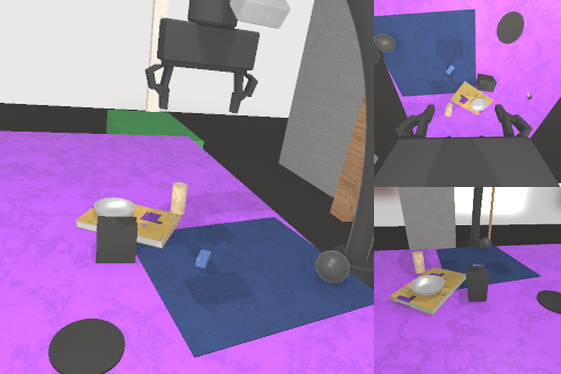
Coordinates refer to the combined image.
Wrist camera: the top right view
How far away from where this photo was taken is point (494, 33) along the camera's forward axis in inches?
13.68

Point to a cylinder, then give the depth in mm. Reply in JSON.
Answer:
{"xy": [449, 109], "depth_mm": 472}

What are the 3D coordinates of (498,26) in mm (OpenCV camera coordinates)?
(109, -236, 332)

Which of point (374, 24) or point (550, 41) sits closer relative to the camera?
point (374, 24)

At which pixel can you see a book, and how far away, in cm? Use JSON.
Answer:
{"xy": [468, 95], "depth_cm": 47.6}

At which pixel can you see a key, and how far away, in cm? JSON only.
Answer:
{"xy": [529, 97], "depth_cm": 51.1}

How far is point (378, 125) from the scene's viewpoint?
1.491 m

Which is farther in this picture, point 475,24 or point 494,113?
point 494,113

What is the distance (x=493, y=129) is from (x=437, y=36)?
62.4cm

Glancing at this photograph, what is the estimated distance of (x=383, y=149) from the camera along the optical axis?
6.199 feet

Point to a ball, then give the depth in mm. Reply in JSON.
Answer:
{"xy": [385, 42], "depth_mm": 305}

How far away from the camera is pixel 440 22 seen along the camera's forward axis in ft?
1.057

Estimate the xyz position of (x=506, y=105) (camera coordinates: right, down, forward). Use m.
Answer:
(0.222, 0.066, 0.541)

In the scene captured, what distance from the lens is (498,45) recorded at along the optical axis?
0.369 meters

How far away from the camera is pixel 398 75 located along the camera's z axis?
42.1 centimetres

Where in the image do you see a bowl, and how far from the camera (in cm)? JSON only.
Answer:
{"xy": [478, 104], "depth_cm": 50.5}

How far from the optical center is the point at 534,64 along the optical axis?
41.7cm

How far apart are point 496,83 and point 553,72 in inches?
11.72

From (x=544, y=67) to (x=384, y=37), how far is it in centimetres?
62.8

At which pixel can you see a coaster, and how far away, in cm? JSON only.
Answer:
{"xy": [510, 27], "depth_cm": 33.6}

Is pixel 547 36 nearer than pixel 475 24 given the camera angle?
No

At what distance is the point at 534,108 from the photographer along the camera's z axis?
0.565 meters

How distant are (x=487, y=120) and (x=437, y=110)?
1.036ft
